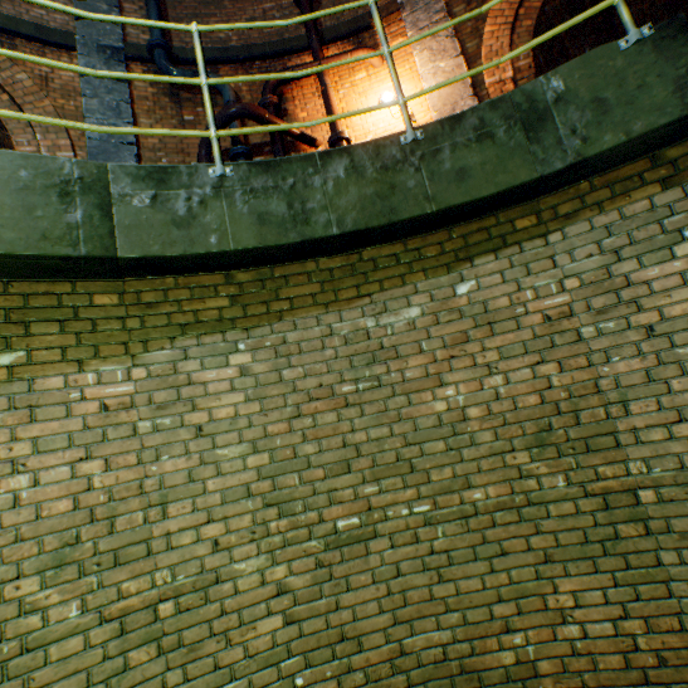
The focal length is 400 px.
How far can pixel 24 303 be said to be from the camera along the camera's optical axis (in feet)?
8.10

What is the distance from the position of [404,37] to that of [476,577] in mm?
8144

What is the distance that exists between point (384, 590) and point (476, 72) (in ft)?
12.1

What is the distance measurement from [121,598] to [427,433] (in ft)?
7.11

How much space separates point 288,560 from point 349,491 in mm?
598

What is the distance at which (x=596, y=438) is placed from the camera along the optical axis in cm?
275

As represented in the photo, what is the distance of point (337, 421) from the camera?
2938mm

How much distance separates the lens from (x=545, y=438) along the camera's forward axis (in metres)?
2.82

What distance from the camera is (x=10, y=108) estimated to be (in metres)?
5.64

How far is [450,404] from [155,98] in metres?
7.14

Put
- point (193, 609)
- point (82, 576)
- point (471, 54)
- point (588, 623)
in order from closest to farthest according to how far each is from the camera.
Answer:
point (82, 576) → point (193, 609) → point (588, 623) → point (471, 54)

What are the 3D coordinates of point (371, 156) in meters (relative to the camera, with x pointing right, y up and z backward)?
(0.20, 1.40, -3.01)

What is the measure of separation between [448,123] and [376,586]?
3.30m

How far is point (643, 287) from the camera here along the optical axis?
2.74 m

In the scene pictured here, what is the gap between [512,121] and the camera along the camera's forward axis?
2855mm

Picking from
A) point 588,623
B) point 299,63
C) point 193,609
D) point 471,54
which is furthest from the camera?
point 299,63

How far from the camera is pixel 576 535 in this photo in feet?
8.86

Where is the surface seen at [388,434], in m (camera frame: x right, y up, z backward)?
(0.32, -0.66, -2.95)

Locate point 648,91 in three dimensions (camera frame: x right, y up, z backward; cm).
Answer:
(186, 155, -252)

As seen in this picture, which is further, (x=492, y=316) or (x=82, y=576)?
(x=492, y=316)

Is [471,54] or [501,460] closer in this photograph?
[501,460]

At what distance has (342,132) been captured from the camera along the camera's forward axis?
6.43m
